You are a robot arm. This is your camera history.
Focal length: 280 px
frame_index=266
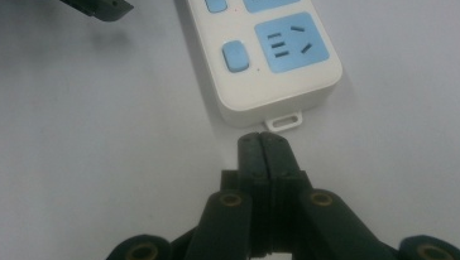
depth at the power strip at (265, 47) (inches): 6.2
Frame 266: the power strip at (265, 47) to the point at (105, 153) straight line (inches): 4.6
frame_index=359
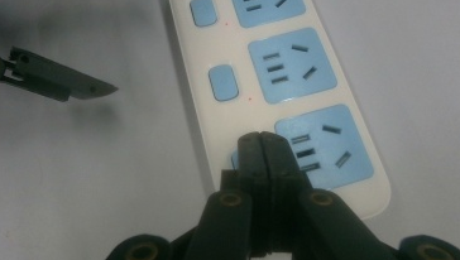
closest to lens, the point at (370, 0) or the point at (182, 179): point at (182, 179)
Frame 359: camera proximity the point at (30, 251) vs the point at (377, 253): point at (377, 253)
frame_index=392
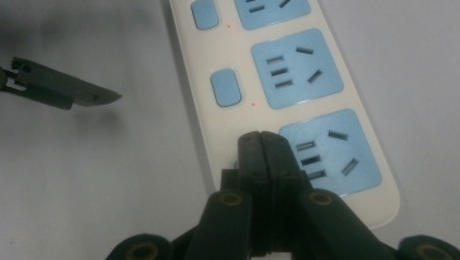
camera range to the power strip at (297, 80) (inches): 4.9
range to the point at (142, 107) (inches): 6.2
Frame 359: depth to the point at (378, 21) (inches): 6.6
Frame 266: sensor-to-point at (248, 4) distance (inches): 6.5
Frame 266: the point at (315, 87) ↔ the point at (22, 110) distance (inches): 7.3
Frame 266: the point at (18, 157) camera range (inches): 6.8
